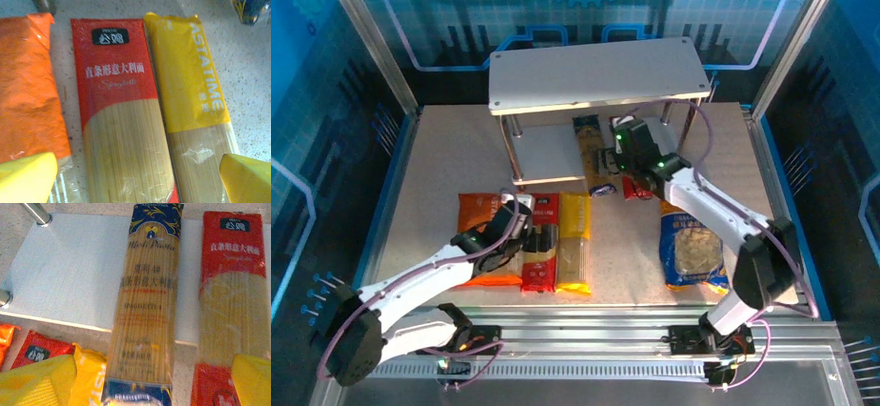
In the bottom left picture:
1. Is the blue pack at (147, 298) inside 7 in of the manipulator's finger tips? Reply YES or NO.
YES.
